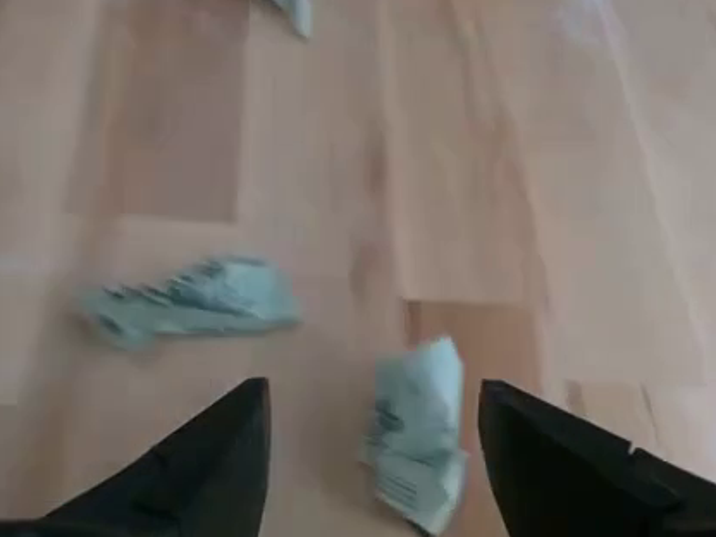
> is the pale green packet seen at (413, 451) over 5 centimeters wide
No.
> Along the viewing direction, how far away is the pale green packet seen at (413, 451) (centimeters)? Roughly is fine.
13 centimeters.
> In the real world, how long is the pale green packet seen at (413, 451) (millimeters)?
40 millimeters.
